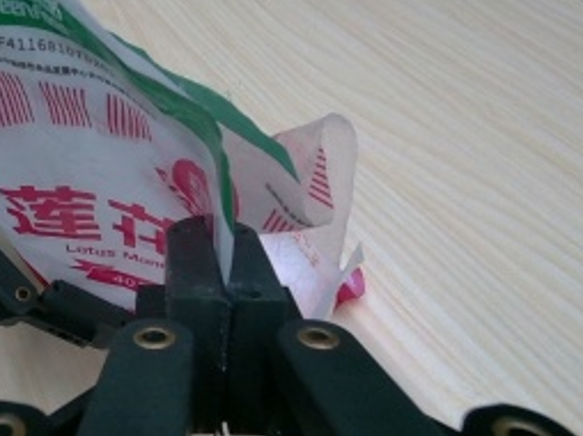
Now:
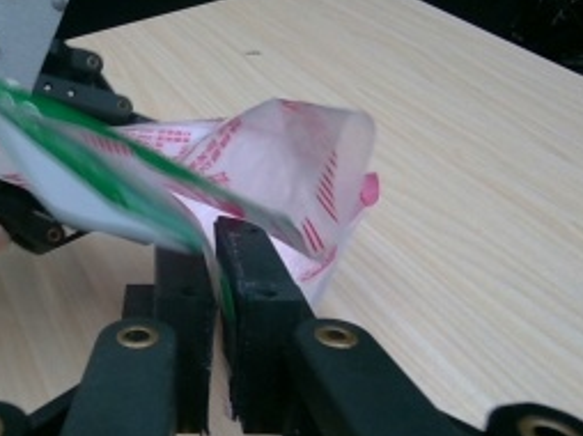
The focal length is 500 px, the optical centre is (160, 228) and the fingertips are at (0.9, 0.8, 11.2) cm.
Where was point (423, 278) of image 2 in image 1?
[450, 250]
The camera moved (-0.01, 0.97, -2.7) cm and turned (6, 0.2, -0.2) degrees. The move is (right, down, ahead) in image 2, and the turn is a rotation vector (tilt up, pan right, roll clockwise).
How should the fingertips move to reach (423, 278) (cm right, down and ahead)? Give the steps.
In image 1: (450, 250)
Lens distortion: small
Without the rotation = (450, 250) rotated by (-6, -0.2, 0.2) degrees = (450, 304)
Shift in x = 450 - 423 = 27 px
Pixels from centre = 450 - 160 = 290 px
Depth = (focal length * move right - pixels from centre * move ahead) / shift = (500 * (-0.01) - 290 * (-2.7)) / 27 = (-5 - (-783)) / 27 = 778 / 27 = 28.8 cm
Right of the camera: about 15.3 cm
Down from the camera: about 2.9 cm
From the fingertips = (right, down, depth) - fingertips = (15.3, 2.9, 28.8) - (0.9, 0.8, 11.2) = (14.4, 2.1, 17.6) cm
Would closing now pinch that exact spot? no
